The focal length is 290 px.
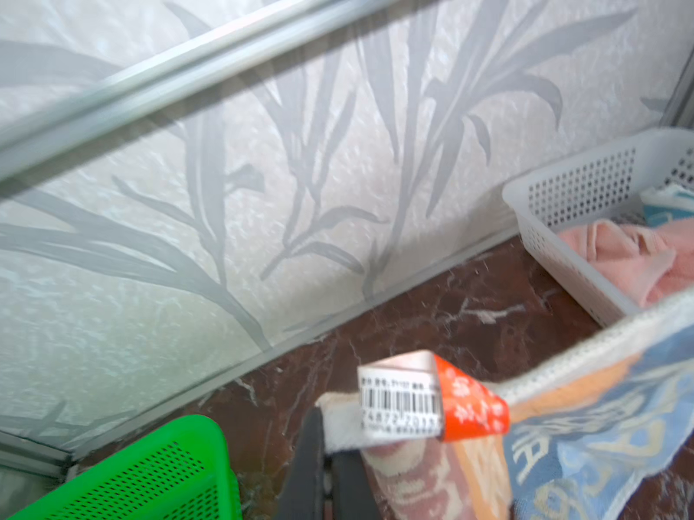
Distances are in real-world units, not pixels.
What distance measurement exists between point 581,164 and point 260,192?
1.555 ft

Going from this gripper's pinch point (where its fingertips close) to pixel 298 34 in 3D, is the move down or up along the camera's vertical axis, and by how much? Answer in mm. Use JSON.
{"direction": "up", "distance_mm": 244}

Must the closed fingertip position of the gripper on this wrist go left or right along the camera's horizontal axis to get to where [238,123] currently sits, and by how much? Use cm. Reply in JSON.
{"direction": "left", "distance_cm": 11.1}

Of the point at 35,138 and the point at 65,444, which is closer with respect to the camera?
the point at 35,138

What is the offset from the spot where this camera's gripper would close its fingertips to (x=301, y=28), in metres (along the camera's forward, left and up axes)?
(0.171, 0.037, 0.249)

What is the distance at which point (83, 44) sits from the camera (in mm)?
228

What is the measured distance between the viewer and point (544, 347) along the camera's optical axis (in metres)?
0.40

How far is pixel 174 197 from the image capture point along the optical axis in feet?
1.06

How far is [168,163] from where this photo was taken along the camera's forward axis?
30.1cm

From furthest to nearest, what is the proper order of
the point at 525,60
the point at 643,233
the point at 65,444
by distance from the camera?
the point at 65,444 > the point at 525,60 > the point at 643,233

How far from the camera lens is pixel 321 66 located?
12.00 inches

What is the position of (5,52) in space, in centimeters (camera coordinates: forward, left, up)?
(21.5, 26.9, 15.2)

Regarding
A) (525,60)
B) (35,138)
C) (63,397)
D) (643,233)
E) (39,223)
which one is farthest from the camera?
(63,397)

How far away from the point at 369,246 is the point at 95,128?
0.36 m

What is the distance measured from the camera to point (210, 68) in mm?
257

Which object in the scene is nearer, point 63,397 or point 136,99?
point 136,99

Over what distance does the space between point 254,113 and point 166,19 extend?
9.7 cm

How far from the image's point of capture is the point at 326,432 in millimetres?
81

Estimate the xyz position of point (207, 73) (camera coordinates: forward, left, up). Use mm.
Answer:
(257, 127, 157)

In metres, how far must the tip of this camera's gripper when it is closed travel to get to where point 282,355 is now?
0.42

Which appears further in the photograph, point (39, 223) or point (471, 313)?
point (471, 313)

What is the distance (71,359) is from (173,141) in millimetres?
335

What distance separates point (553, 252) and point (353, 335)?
0.30 m

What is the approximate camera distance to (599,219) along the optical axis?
19.65 inches

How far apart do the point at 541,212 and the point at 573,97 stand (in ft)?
0.54

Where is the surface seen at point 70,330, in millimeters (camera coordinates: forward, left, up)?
(365, 365, -88)

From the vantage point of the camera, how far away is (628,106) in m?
0.51
